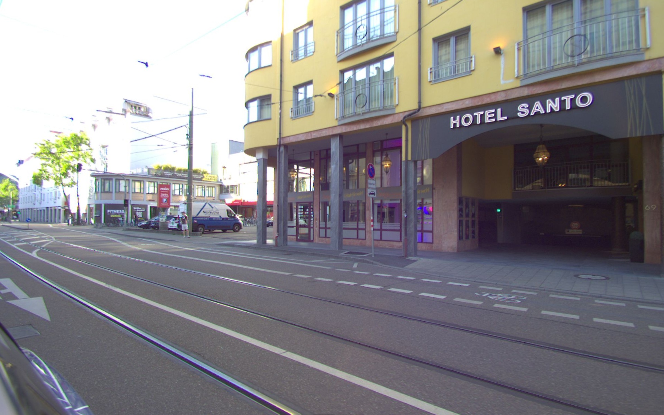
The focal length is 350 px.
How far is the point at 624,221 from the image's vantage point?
14319mm

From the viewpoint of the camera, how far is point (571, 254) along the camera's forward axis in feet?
43.2

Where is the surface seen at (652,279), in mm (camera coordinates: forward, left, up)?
(7837, -7406, -1629)

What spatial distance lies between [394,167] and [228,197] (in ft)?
136

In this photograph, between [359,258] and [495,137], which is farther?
[495,137]

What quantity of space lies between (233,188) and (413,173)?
147ft

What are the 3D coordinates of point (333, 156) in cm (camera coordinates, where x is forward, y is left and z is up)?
(1860, -35, 262)

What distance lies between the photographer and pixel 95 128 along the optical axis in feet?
193

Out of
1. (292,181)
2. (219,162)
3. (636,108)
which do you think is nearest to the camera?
(636,108)

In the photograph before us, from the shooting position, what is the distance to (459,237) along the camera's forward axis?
14.3 metres

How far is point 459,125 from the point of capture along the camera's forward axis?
1153 cm

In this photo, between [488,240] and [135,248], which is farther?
[488,240]

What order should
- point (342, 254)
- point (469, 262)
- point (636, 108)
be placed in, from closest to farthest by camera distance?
point (636, 108)
point (469, 262)
point (342, 254)

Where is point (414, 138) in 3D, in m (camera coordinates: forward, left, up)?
(12.55, -3.20, 2.40)

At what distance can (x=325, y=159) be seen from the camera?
61.9ft

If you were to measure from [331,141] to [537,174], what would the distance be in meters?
9.54

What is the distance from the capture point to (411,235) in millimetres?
12604

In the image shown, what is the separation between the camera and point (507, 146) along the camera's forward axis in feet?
55.4

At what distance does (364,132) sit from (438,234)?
5377mm

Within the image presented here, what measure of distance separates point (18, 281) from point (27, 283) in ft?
0.97

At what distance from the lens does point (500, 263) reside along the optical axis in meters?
10.6

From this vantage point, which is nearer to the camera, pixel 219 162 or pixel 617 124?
pixel 617 124

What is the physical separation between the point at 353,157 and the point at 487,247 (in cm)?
866
